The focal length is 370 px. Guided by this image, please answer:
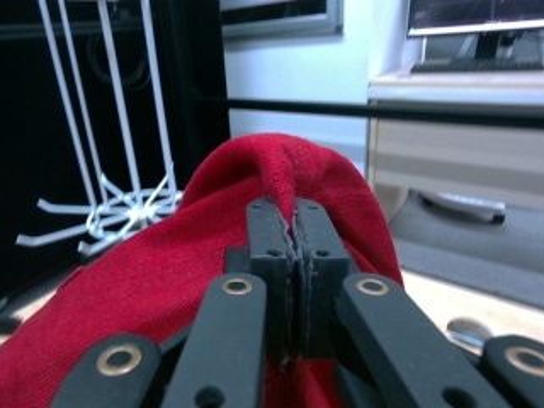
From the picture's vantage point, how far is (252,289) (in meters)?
0.070

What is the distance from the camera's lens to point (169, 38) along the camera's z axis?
1.441 meters

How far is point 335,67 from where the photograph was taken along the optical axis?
1483mm

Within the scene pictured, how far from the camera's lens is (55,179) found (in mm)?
1300

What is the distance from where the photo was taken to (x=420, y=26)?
1589mm

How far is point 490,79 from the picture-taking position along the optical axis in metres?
1.295

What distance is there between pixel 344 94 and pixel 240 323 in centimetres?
154.7

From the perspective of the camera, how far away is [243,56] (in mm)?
1735

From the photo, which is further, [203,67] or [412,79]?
[203,67]

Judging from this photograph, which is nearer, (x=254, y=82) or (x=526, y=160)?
(x=526, y=160)

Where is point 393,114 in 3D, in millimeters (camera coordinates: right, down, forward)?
(356, -263, 1110)

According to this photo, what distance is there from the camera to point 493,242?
162.9 cm

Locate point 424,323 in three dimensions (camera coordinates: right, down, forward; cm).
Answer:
(2.5, 2.0, 6.2)

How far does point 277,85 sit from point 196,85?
366mm

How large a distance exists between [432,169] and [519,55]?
637mm

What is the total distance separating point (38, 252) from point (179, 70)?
0.881 metres

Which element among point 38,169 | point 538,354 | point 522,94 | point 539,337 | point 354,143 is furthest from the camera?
point 354,143

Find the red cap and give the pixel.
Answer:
(170, 281)
